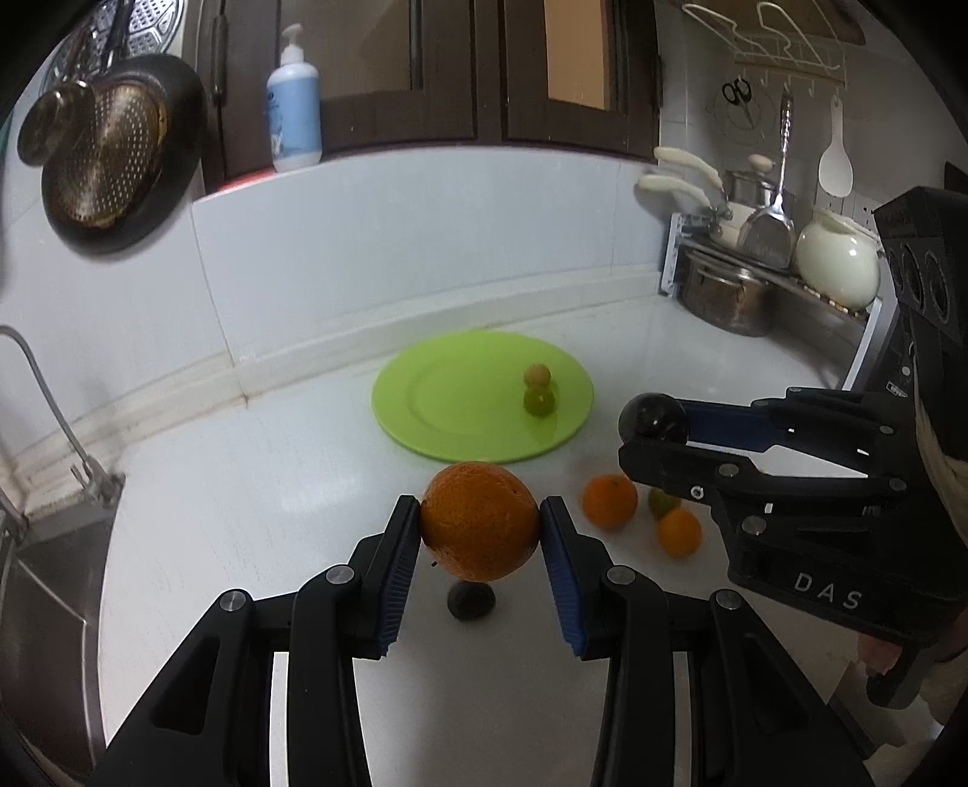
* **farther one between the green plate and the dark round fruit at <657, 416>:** the green plate
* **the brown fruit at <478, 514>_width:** 3 cm
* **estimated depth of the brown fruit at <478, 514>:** 10 cm
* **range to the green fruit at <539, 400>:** 33 cm
